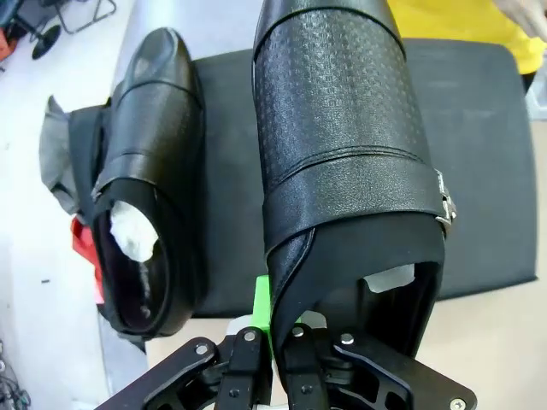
Q: What's the camera depth reading for pixel (307, 375)?
A: Around 8.4 cm.
Q: What's the camera depth reading for pixel (98, 250)?
A: Around 22.2 cm.
Q: What's the camera depth reading for pixel (210, 195)?
A: Around 28.3 cm.
Q: What's the camera depth reading for pixel (226, 253)?
A: Around 28.4 cm.
Q: What's the camera depth reading for pixel (81, 353)?
A: Around 132.0 cm.
Q: What's the camera depth reading for pixel (76, 348)?
A: Around 132.8 cm.
Q: How far from the camera would you say pixel (203, 375) is?
A: That's 9.4 cm.
